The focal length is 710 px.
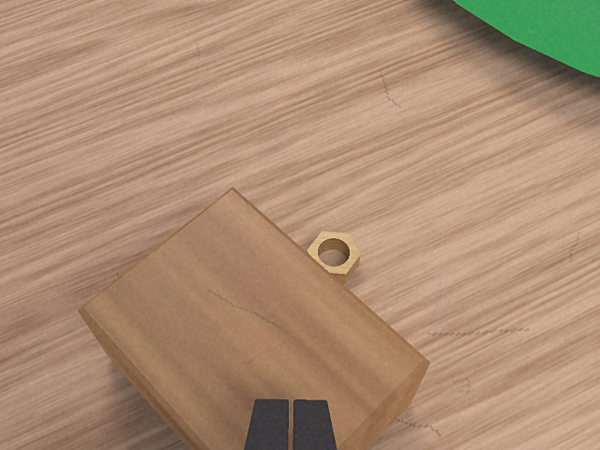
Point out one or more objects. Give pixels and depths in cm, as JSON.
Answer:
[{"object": "nut", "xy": [338, 245], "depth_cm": 20.1}, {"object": "block", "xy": [249, 334], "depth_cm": 15.5}]

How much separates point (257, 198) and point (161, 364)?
0.074 m

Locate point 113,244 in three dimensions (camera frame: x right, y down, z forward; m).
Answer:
(-0.054, 0.006, 0.205)

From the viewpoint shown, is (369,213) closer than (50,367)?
No

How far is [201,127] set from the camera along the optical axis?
226 mm

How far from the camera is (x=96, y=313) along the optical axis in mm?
158

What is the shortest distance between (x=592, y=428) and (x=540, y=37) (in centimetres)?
11.9

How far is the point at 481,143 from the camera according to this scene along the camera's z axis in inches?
8.79

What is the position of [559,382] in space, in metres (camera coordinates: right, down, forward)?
(0.066, 0.041, 0.185)

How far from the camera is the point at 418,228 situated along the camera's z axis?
0.681 feet

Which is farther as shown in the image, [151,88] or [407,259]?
[151,88]

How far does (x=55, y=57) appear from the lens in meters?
0.242

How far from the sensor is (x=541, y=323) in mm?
193

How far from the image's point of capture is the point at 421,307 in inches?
7.68

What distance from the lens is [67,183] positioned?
0.215 meters

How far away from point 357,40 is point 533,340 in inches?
4.61

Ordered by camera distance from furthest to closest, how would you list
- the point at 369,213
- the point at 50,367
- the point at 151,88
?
the point at 151,88, the point at 369,213, the point at 50,367
